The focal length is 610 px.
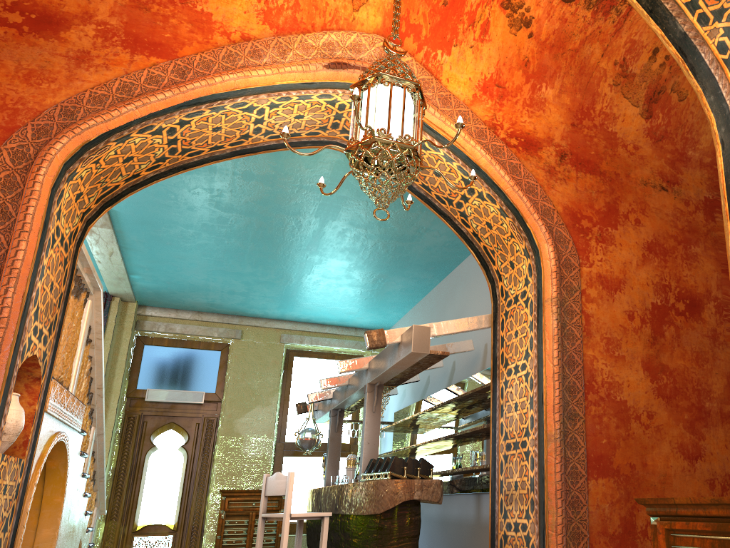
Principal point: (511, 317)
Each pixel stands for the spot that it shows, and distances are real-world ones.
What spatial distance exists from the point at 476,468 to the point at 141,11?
5.02 metres

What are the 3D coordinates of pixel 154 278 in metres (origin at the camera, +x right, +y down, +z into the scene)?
(-5.60, -0.61, 9.50)

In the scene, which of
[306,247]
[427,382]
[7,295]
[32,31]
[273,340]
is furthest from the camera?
[273,340]

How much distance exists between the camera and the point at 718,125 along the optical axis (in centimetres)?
356

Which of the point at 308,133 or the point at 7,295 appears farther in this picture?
the point at 308,133

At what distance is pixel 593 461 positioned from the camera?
16.5 ft

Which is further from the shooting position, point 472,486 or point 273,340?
point 273,340

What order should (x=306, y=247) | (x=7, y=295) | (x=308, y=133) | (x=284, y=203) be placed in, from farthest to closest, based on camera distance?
(x=306, y=247) > (x=284, y=203) > (x=308, y=133) > (x=7, y=295)

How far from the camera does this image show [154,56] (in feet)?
14.2

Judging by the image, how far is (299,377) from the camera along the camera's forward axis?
1181 cm

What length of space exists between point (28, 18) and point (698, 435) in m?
6.05

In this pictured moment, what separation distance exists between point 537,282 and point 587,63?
2125mm

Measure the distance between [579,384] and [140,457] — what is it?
8.87m

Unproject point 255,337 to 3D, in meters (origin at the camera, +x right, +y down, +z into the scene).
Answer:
(-4.85, 0.37, 11.52)

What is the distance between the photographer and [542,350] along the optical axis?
204 inches

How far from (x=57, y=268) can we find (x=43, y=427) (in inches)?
48.0

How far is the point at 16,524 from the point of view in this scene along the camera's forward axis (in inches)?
162

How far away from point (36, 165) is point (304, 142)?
91.6 inches

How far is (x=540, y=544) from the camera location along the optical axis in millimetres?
4805

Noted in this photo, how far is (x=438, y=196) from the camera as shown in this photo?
238 inches

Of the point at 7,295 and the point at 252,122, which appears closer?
the point at 7,295

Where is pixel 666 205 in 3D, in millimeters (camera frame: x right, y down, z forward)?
(1560, -1138, 6194)

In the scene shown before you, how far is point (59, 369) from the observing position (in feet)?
16.6
